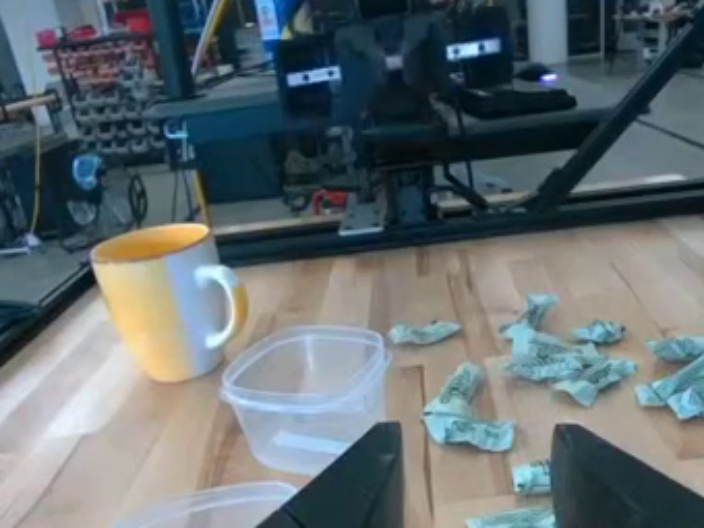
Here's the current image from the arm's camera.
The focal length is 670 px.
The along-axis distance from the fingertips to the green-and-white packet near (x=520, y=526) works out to 12.7cm.
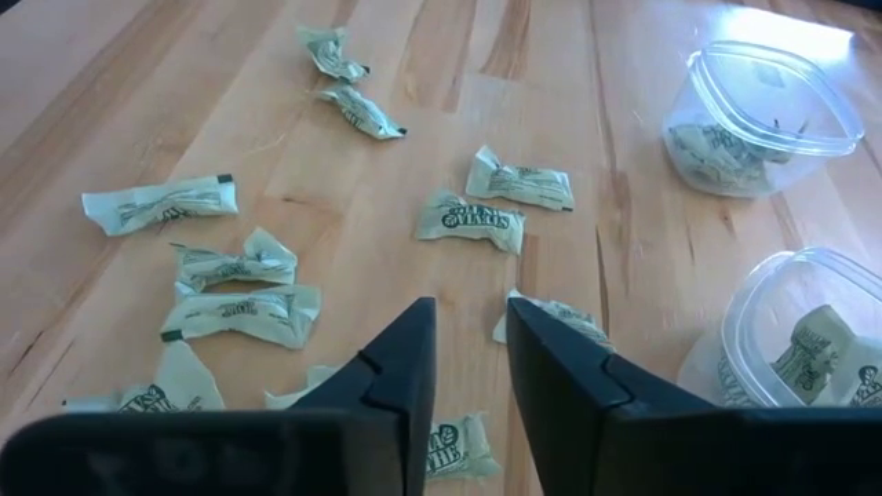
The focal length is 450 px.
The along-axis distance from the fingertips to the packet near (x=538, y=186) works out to 14.3cm.
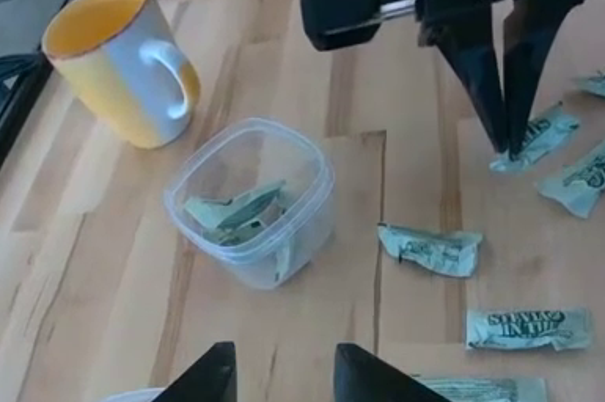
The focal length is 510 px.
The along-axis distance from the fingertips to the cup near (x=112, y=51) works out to 26.3cm.
